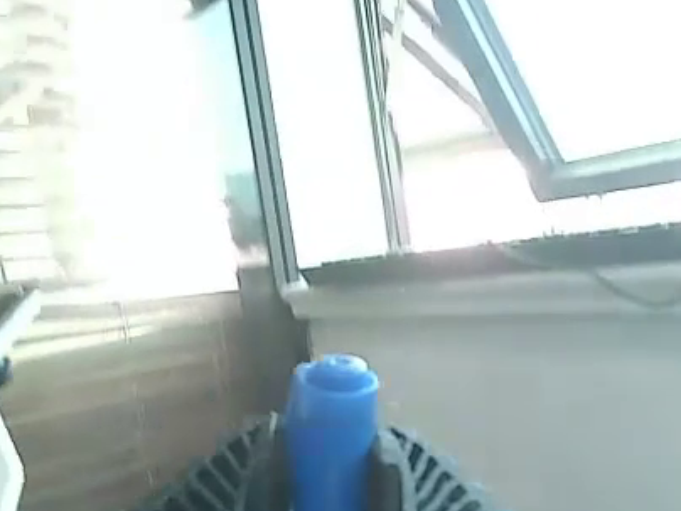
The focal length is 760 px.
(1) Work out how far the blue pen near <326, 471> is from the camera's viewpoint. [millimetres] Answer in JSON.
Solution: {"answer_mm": 118}
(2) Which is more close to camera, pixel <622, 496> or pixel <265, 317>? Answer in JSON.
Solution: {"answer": "pixel <622, 496>"}
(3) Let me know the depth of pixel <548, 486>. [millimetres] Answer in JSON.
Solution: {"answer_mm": 591}
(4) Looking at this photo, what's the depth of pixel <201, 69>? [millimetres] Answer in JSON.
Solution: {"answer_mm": 767}
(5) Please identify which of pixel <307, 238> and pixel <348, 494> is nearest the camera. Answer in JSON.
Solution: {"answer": "pixel <348, 494>"}
